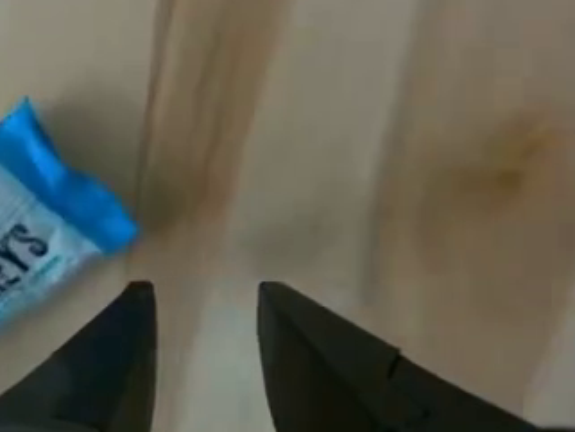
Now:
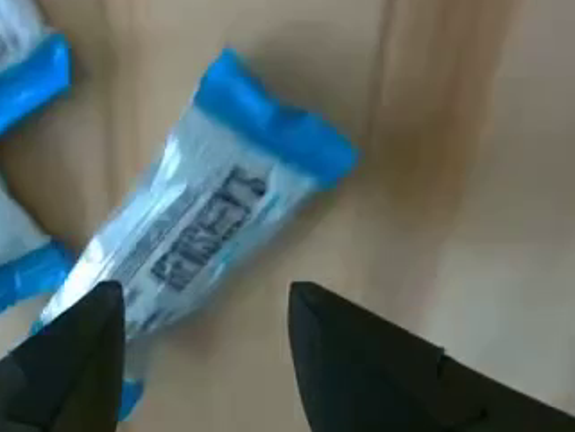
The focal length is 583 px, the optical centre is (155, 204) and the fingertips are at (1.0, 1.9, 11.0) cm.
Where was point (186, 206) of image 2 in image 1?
out of view
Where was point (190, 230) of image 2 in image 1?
out of view
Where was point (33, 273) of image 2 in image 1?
out of view
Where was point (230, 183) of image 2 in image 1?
[9, 239]
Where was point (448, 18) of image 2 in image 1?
[207, 91]
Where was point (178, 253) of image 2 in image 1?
out of view
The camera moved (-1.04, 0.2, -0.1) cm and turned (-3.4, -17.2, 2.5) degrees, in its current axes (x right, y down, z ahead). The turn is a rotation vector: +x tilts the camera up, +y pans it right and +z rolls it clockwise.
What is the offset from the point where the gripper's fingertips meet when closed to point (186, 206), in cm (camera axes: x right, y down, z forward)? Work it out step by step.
In image 1: out of view, so can't triangulate
Depth by eye ≈ 11.5 cm
Right of the camera = (x - centre x) × depth / focal length = (186 - 155) × 11.5 / 583 = 0.6 cm
Down from the camera = (y - centre y) × depth / focal length = (206 - 204) × 11.5 / 583 = 0.0 cm
From the fingertips = (right, down, depth) - fingertips = (0.6, 0.0, 11.5) - (1.0, 1.9, 11.0) = (-0.4, -1.9, 0.5) cm
Is that point where the fingertips would close? maybe
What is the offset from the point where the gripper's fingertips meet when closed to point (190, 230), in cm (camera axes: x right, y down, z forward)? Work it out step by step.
In image 1: out of view, so can't triangulate
Depth by eye ≈ 11.7 cm
Right of the camera = (x - centre x) × depth / focal length = (190 - 155) × 11.7 / 583 = 0.7 cm
Down from the camera = (y - centre y) × depth / focal length = (230 - 204) × 11.7 / 583 = 0.5 cm
From the fingertips = (right, down, depth) - fingertips = (0.7, 0.5, 11.7) - (1.0, 1.9, 11.0) = (-0.3, -1.4, 0.7) cm
Is that point where the fingertips would close? maybe
